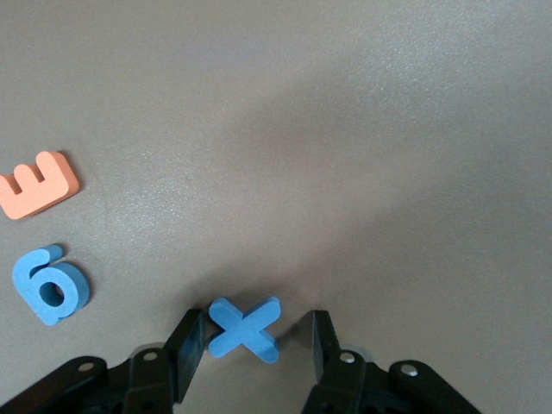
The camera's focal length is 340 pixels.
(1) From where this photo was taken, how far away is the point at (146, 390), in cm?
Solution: 9 cm
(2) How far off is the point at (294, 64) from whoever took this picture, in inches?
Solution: 6 in
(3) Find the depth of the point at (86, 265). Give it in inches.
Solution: 6 in
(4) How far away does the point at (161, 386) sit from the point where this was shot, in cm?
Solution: 9 cm
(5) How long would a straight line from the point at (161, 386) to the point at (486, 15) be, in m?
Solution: 0.18 m
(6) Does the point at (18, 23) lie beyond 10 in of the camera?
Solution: No
